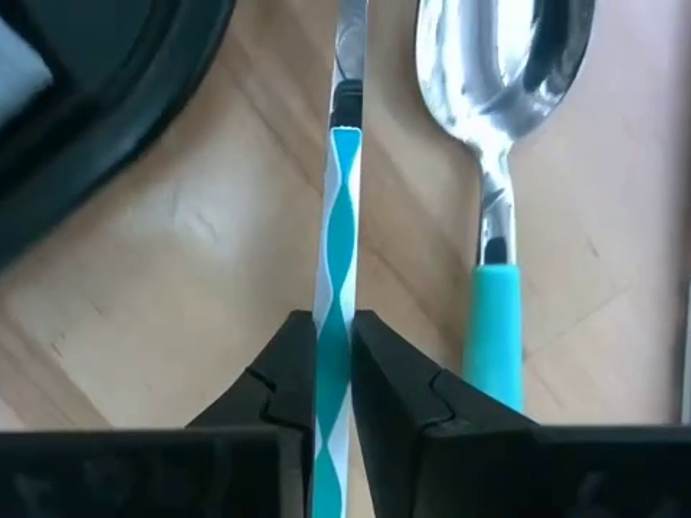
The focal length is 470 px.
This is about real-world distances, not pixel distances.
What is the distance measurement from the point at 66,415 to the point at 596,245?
0.476 ft

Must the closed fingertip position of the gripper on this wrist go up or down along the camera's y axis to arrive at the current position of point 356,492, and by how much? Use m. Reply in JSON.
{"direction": "down", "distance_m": 0.044}

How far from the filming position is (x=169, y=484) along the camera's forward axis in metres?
0.033

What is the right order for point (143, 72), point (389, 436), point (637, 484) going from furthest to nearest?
point (143, 72) > point (389, 436) > point (637, 484)

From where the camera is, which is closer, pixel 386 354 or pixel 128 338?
pixel 386 354

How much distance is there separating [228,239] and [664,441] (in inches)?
3.79

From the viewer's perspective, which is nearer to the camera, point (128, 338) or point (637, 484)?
point (637, 484)

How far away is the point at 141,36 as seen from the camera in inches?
4.01

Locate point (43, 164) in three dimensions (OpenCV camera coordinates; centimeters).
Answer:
(-6.8, -2.1, 9.8)

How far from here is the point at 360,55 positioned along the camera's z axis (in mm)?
105

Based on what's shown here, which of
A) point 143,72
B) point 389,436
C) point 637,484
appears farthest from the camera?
point 143,72

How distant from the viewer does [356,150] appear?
0.336 ft

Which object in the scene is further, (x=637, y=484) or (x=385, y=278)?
(x=385, y=278)

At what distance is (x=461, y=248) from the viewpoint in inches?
4.80

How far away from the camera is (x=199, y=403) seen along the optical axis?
0.121 m

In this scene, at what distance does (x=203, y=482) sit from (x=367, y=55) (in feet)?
0.339

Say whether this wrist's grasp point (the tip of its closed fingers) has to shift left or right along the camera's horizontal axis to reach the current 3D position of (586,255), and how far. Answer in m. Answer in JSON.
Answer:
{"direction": "right", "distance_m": 0.062}

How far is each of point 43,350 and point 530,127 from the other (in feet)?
0.434

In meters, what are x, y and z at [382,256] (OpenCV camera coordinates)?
(0.009, -0.001, 0.120)

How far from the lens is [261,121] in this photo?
0.367ft

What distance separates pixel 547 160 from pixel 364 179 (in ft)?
0.149

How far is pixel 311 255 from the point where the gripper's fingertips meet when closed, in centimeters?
2.2

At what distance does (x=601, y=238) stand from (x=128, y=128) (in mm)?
117

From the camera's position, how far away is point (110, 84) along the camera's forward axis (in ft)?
0.332

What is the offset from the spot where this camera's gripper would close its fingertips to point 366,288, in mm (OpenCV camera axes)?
(7, -11, 11)

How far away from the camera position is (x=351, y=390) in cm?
9.6

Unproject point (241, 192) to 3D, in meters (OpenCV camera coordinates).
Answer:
(-0.026, -0.017, 0.114)
